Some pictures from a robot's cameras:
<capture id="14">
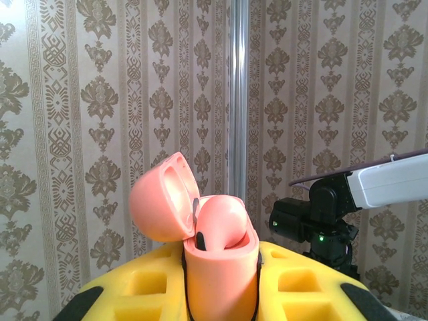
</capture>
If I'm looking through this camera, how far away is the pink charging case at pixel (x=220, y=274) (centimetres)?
I'd estimate 6.4 cm.
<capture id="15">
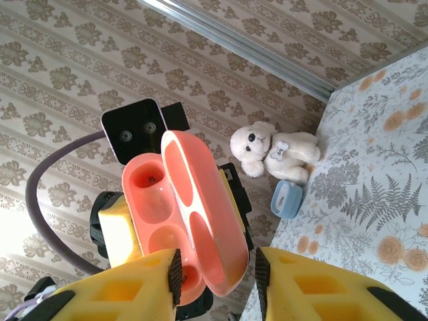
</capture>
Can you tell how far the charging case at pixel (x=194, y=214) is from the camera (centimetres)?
9.1 cm, roughly.
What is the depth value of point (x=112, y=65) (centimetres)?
Its depth is about 72.3 cm.
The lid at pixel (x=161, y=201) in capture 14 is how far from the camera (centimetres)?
It's 6.3 cm away.
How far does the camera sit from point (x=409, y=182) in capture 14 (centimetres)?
33.6 cm, roughly.
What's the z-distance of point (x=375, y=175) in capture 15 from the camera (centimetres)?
About 46.0 cm.
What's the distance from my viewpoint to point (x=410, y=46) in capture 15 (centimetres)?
Close to 54.5 cm.
